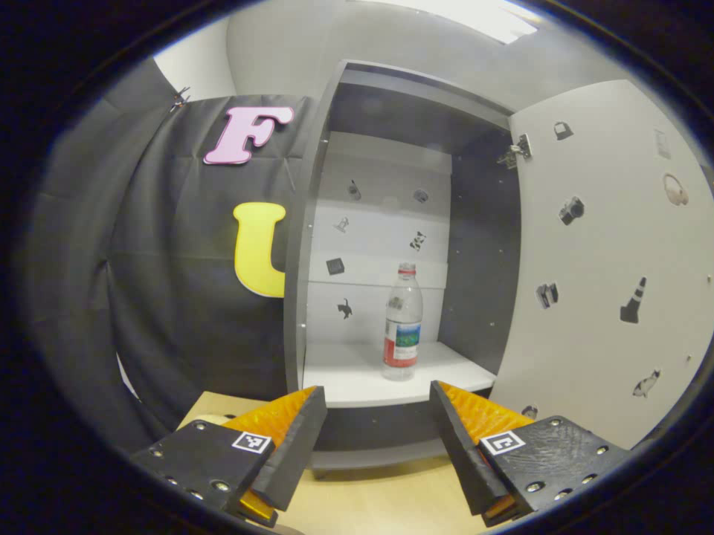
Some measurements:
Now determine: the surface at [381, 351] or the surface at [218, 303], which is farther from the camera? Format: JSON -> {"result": "surface at [218, 303]"}
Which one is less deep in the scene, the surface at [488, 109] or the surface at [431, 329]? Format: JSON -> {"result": "surface at [488, 109]"}
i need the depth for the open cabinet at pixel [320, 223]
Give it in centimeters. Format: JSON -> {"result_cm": 57.2}
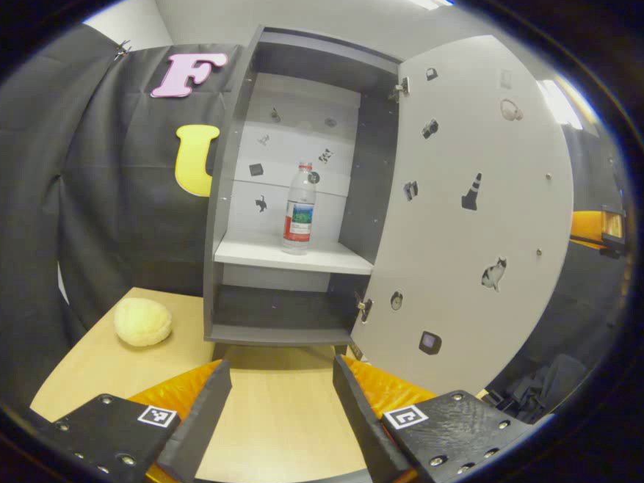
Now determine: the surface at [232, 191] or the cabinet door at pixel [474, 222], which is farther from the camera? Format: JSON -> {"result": "surface at [232, 191]"}
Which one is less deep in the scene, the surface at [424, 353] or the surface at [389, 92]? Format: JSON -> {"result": "surface at [424, 353]"}
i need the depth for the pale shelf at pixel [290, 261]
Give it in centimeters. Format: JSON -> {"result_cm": 49.5}
